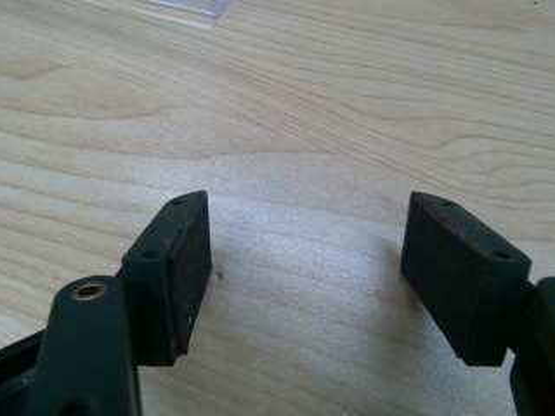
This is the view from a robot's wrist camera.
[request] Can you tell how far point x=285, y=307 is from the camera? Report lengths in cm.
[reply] 10.0 centimetres
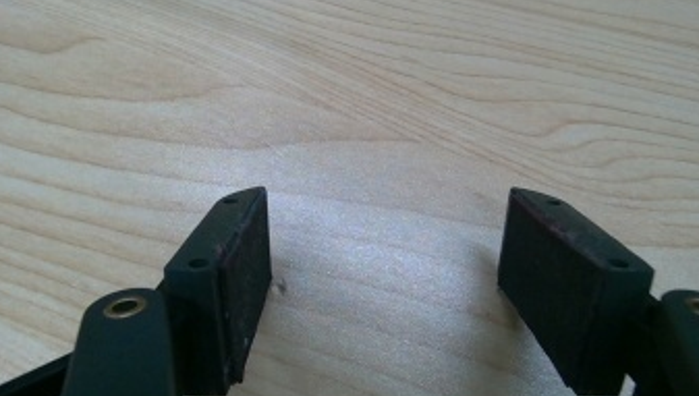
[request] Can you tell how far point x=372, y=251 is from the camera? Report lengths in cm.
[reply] 10.9 centimetres
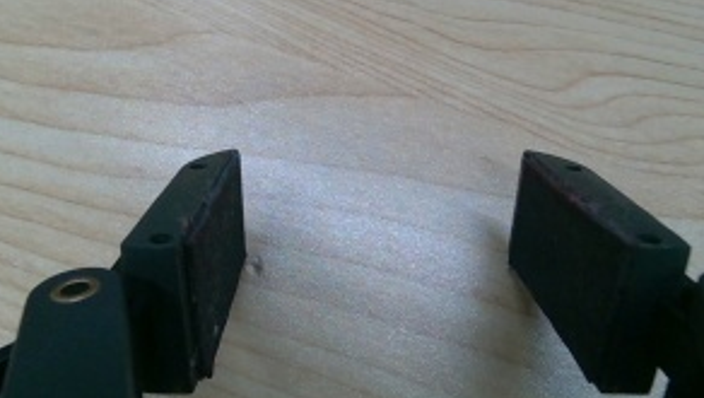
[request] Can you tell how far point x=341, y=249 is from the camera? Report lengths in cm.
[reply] 10.7 centimetres
